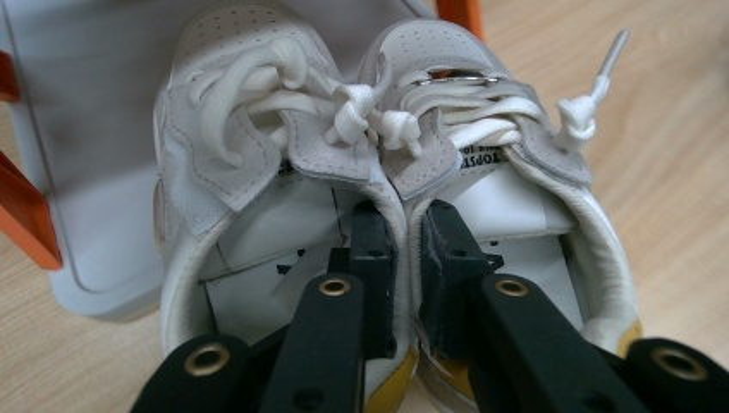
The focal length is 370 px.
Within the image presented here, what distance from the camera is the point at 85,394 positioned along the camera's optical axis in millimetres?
154

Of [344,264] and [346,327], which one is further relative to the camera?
[344,264]

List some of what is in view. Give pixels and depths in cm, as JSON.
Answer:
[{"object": "shoes", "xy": [396, 198], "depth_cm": 9.6}, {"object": "stand", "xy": [95, 147], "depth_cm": 19.6}]

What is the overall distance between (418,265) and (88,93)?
221 millimetres

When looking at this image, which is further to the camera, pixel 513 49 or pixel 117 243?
pixel 513 49

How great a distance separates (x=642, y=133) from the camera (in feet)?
0.69

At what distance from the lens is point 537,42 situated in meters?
0.24

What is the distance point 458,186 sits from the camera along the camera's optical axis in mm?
111

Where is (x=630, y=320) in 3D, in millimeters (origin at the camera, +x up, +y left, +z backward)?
(-30, -70, -98)

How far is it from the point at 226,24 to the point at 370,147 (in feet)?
0.34

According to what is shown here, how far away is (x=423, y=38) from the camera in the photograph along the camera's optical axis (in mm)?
153

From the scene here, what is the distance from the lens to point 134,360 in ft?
0.52

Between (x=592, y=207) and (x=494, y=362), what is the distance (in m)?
0.06

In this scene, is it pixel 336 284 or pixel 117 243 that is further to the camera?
pixel 117 243

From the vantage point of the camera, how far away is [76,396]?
6.06 inches

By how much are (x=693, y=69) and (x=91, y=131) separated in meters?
0.35

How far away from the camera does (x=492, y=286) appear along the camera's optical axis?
7.1 cm

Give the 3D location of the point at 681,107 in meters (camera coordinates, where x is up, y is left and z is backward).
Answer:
(0.058, -0.186, -0.217)
